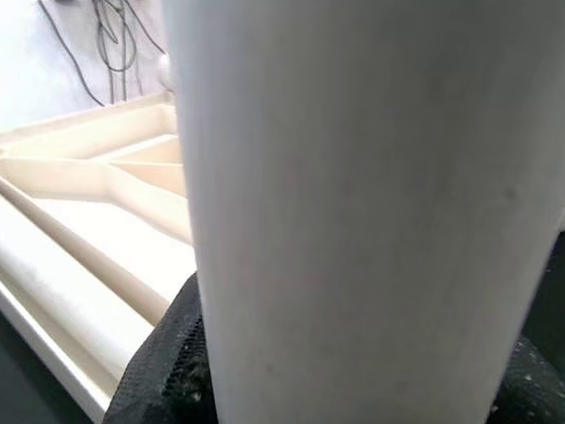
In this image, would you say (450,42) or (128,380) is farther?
(128,380)

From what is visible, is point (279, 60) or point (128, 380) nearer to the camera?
point (279, 60)

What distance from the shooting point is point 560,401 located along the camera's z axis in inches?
2.30

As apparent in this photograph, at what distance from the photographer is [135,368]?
0.061 m

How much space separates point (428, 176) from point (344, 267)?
0.014 meters

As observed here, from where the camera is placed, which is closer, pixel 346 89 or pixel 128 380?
pixel 346 89

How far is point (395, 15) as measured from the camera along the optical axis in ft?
0.121

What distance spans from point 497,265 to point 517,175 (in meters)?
0.011

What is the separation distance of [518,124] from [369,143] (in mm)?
15

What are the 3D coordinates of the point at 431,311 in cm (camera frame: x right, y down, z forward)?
(1.8, 1.2, 5.0)

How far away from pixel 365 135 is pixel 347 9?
0.012 metres

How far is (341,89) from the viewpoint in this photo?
40mm

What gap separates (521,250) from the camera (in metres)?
0.049

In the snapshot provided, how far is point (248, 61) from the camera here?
4.1 cm

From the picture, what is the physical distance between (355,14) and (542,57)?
0.018 meters

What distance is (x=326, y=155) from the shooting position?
43 millimetres

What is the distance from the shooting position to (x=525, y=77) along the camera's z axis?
0.039m

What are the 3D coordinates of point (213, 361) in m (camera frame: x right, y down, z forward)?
(-0.009, 0.020, 0.056)

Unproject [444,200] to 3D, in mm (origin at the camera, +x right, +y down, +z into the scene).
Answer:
(17, -1, 44)

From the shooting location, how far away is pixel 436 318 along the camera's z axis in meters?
0.050

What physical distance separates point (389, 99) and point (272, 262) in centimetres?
2.2
